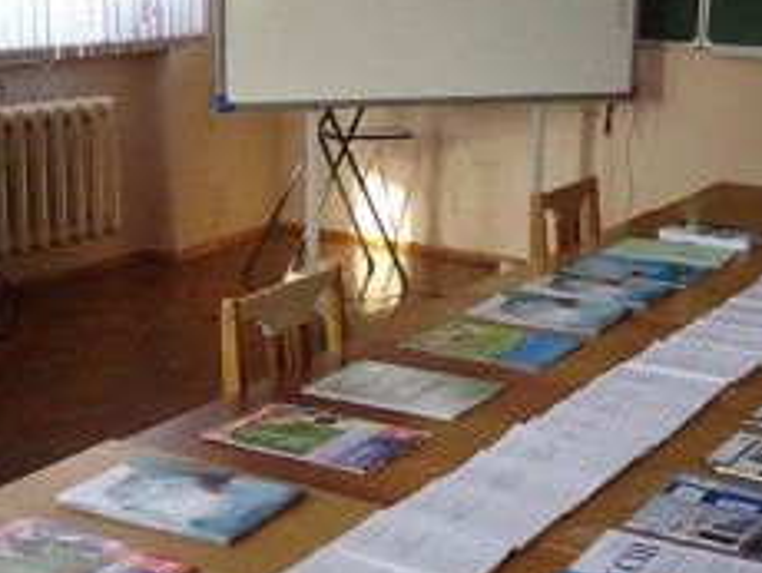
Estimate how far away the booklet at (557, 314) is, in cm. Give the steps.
Opposite edges: (478, 304), (616, 323)
True span ≈ 27.2 cm
Span in pixels = sqrt((616 - 478)^2 + (323 - 304)^2) = 139 px
Focal length ≈ 1490 px
Depth = focal length * true span / span in pixels = 1490 * 27.2 / 139 = 291.6 cm
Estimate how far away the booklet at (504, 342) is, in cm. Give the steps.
Opposite edges: (406, 346), (580, 342)
True span ≈ 31.2 cm
Span in pixels = sqrt((580 - 406)^2 + (346 - 342)^2) = 174 px
Depth = focal length * true span / span in pixels = 1490 * 31.2 / 174 = 267.2 cm
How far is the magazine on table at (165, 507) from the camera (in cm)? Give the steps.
Opposite edges: (56, 502), (303, 493)
True span ≈ 32.3 cm
Span in pixels = sqrt((303 - 56)^2 + (502 - 493)^2) = 247 px
Depth = focal length * true span / span in pixels = 1490 * 32.3 / 247 = 194.8 cm
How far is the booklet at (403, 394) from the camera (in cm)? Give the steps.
Opposite edges: (303, 392), (503, 386)
True span ≈ 32.5 cm
Span in pixels = sqrt((503 - 303)^2 + (392 - 386)^2) = 200 px
Depth = focal length * true span / span in pixels = 1490 * 32.5 / 200 = 242.1 cm
